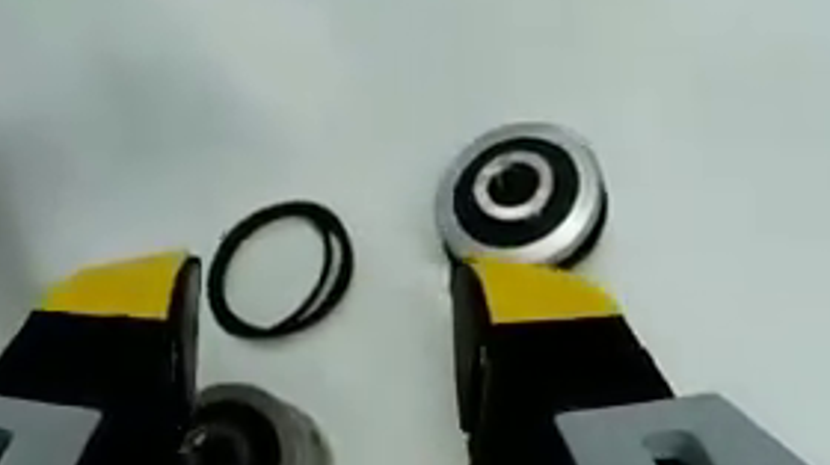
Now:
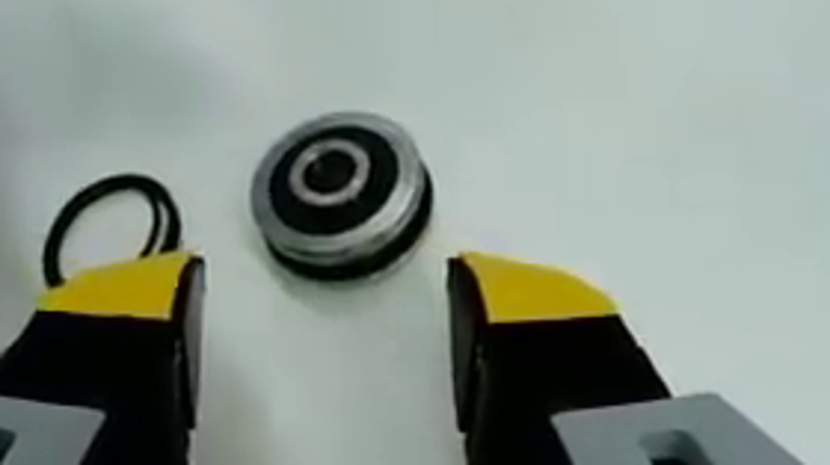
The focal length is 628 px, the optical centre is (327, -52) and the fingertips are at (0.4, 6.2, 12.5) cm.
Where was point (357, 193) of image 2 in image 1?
[536, 206]
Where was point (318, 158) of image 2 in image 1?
[499, 171]
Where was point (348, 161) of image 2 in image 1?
[529, 173]
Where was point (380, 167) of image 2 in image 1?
[561, 178]
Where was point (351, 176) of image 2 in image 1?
[527, 188]
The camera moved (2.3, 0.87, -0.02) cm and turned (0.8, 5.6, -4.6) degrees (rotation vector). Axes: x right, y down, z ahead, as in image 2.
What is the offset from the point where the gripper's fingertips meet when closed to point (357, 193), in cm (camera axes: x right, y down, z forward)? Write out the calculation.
In image 1: (536, 206)
Lens distortion: too large to triangulate
Estimated depth ≈ 13.3 cm
Right of the camera ≈ 0.7 cm
Down from the camera ≈ 5.5 cm
From the fingertips = (right, down, depth) - fingertips = (0.7, 5.5, 13.3) - (0.4, 6.2, 12.5) = (0.3, -0.7, 0.8) cm
Between the fingers? maybe
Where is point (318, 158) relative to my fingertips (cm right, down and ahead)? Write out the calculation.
In image 1: (499, 171)
Lens distortion: too large to triangulate
Estimated depth ≈ 14.4 cm
Right of the camera ≈ -0.2 cm
Down from the camera ≈ 5.0 cm
From the fingertips = (right, down, depth) - fingertips = (-0.2, 5.0, 14.4) - (0.4, 6.2, 12.5) = (-0.6, -1.2, 1.9) cm
Between the fingers? no
